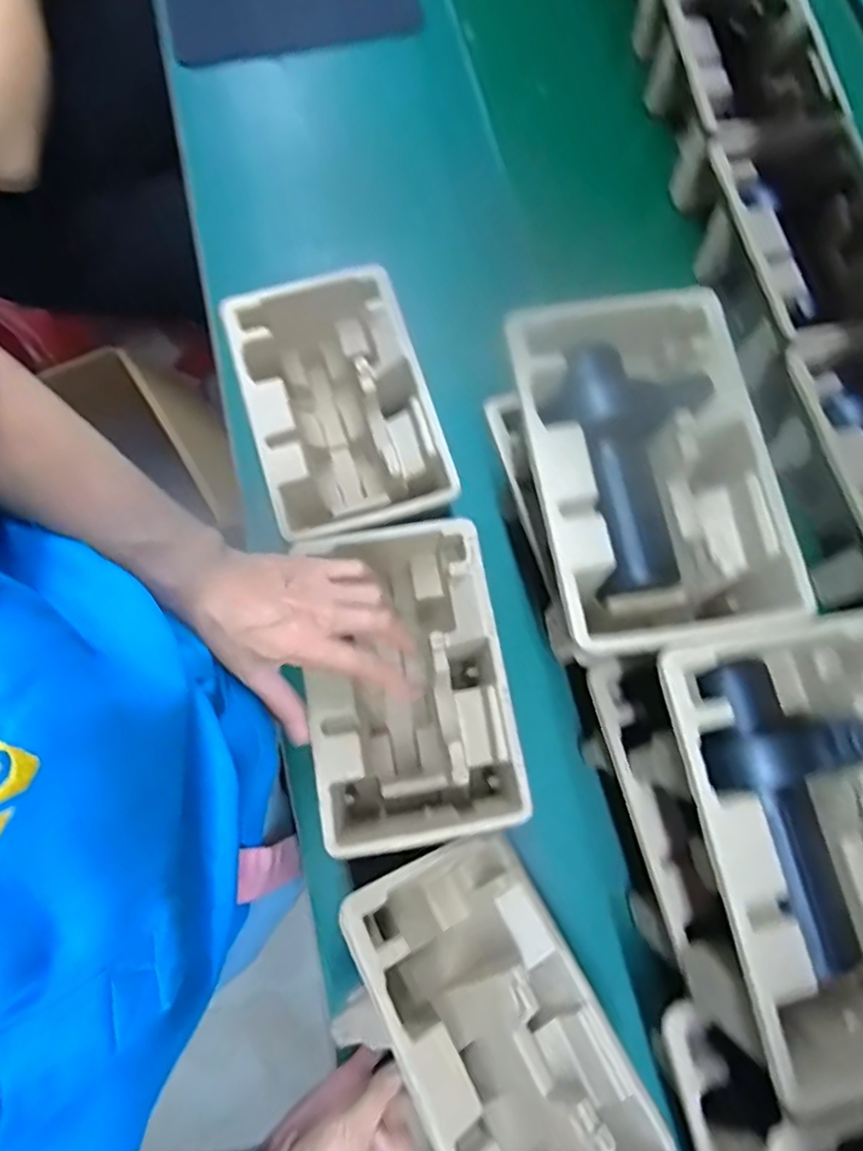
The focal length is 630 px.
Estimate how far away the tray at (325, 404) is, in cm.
57.9
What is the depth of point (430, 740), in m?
0.453
